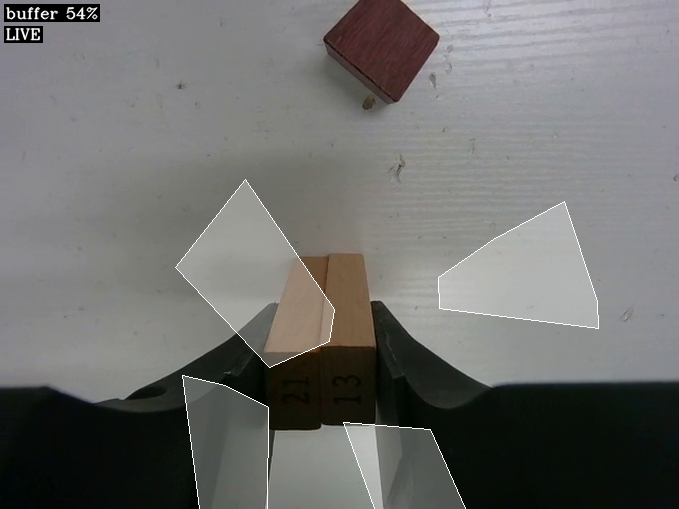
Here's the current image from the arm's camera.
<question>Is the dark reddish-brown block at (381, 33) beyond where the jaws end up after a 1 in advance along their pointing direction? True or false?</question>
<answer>True.</answer>
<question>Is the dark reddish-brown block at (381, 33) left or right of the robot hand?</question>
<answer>Right.</answer>
